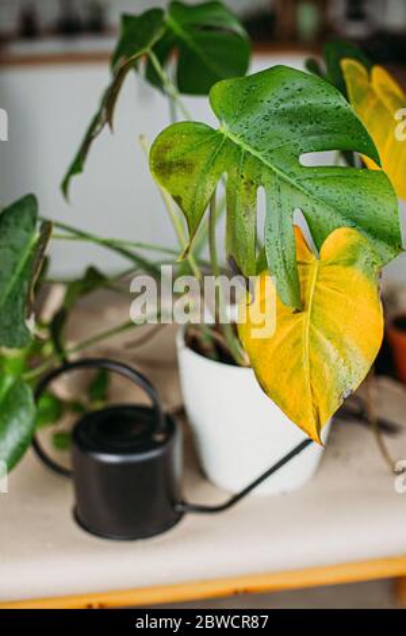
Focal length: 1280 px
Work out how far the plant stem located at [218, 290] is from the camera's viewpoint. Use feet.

4.1 ft

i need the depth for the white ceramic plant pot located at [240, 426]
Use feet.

4.4 ft

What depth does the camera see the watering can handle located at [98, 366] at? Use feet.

4.4 ft

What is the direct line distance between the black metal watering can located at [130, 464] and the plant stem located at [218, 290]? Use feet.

0.6 ft

